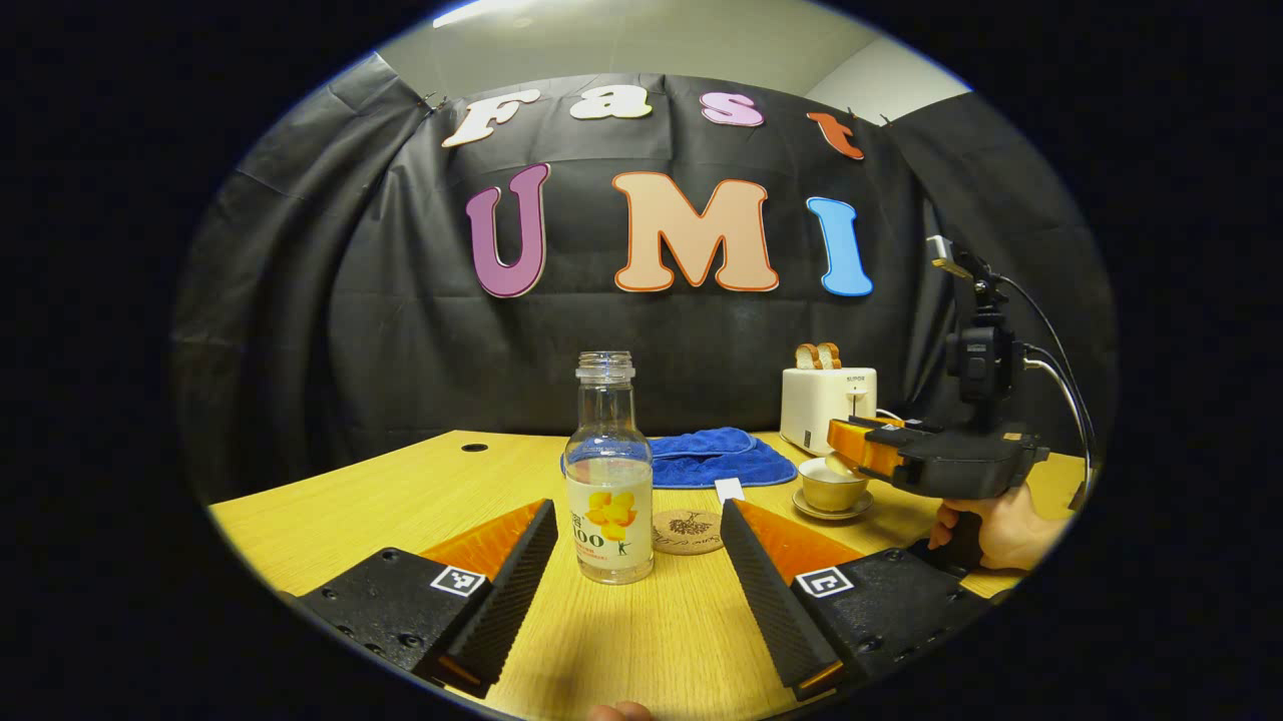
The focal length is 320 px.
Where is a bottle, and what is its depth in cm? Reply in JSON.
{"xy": [607, 449], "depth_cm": 18.8}
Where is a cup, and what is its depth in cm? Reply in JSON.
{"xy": [835, 489], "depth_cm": 25.1}
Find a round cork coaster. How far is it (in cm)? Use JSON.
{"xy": [684, 532], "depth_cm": 27.2}
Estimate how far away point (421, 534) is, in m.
0.23
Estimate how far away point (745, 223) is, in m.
0.61
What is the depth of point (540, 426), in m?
0.68
